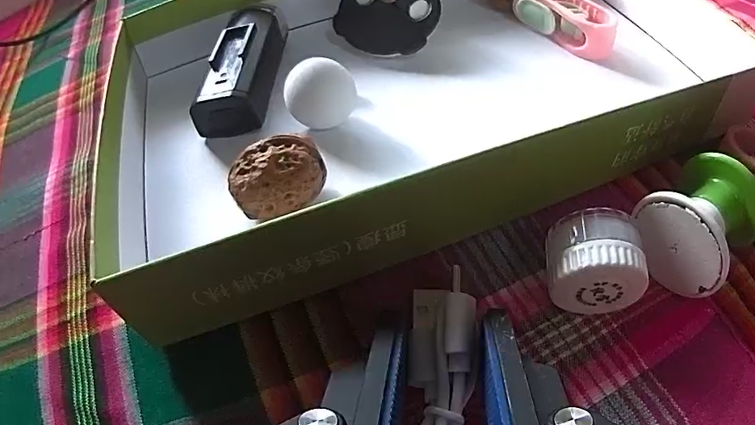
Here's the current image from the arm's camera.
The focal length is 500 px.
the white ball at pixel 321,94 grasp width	27 mm
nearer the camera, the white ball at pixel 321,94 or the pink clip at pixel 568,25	The white ball
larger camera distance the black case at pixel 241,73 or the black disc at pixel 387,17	The black disc
